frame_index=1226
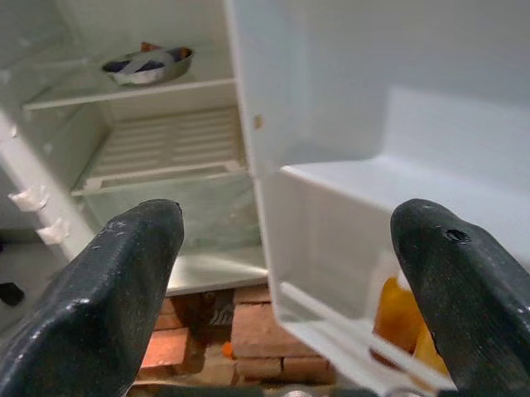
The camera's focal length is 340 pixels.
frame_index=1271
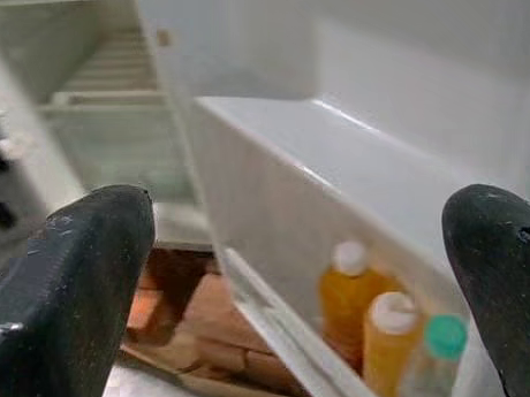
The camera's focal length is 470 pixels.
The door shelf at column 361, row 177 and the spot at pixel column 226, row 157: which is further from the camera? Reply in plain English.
Measured from the camera, the farther of the door shelf at column 361, row 177 and the spot at pixel column 226, row 157 is the spot at pixel column 226, row 157.
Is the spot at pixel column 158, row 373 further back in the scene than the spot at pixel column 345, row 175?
yes
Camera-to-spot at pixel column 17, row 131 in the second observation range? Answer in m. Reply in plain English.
As far as I can tell, the spot at pixel column 17, row 131 in the second observation is 0.786 m from the camera.
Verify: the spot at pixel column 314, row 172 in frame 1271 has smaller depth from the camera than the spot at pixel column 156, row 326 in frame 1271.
yes
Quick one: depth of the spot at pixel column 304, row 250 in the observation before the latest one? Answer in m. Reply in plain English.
The spot at pixel column 304, row 250 in the observation before the latest one appears at a camera distance of 0.526 m.
